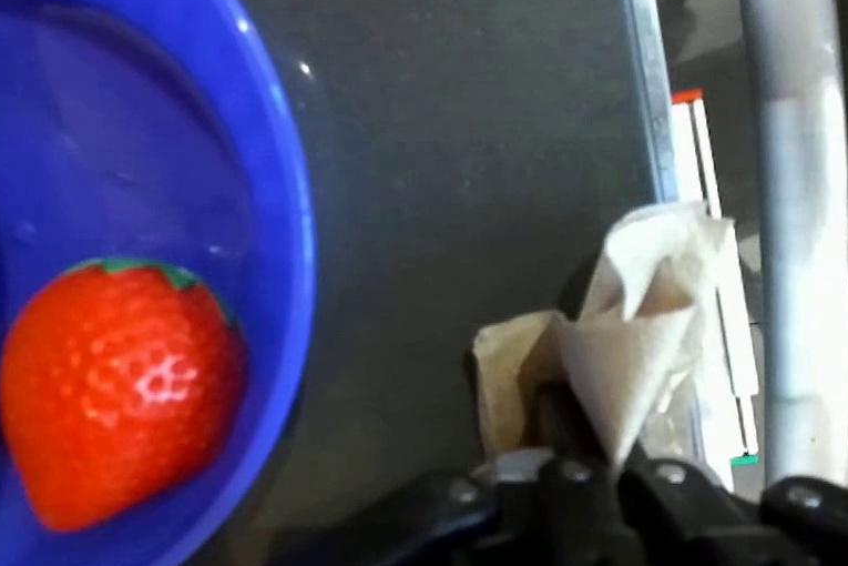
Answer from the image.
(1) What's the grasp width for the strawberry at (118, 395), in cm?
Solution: 4.2 cm
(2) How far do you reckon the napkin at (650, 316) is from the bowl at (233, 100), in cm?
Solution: 8.5 cm
